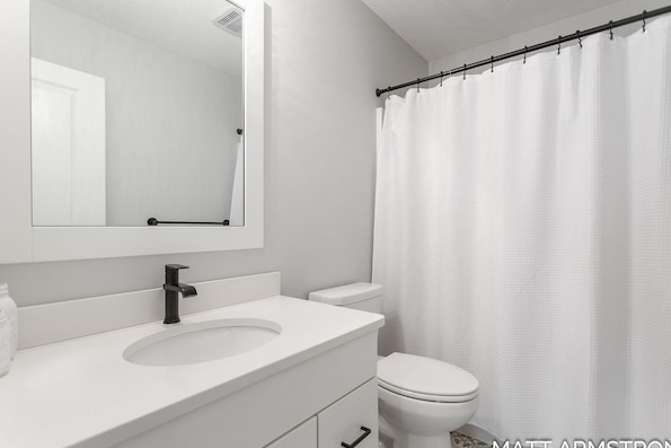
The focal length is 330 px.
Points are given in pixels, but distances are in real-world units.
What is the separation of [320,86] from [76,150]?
1.04 metres

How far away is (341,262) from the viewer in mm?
1736

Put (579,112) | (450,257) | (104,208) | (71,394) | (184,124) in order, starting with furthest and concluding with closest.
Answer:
(450,257) > (579,112) > (184,124) > (104,208) > (71,394)

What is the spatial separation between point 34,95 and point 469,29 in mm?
2200

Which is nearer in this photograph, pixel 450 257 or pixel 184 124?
pixel 184 124

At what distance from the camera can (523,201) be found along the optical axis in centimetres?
147

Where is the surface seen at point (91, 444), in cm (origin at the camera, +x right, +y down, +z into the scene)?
(-33, 30, 45)

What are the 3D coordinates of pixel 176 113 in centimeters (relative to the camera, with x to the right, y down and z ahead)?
(-52, -36, 110)

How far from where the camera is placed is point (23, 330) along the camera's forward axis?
781mm

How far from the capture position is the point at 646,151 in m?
1.24

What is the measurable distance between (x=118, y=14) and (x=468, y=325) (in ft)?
6.05

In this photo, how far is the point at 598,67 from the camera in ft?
4.28

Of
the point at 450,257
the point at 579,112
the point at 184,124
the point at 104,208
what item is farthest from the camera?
the point at 450,257

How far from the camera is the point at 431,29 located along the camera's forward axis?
2078mm

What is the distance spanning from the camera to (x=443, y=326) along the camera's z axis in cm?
170

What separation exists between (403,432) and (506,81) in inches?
63.7

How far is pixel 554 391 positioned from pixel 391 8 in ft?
6.91

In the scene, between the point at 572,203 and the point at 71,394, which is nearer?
the point at 71,394

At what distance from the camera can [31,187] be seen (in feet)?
2.65

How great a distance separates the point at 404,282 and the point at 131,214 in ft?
4.41

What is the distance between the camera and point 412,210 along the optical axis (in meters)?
1.82

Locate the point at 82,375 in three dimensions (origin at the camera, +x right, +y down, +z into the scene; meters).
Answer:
(-0.49, 0.29, 0.65)

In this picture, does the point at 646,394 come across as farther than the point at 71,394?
Yes
